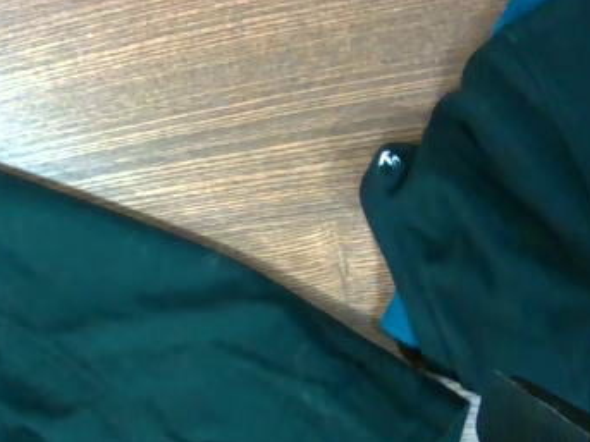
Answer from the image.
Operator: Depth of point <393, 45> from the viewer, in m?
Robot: 0.299 m
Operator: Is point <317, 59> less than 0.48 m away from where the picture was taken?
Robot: yep
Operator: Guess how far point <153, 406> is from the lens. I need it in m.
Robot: 0.296 m
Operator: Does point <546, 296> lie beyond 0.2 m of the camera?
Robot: yep
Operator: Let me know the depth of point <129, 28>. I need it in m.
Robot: 0.294 m
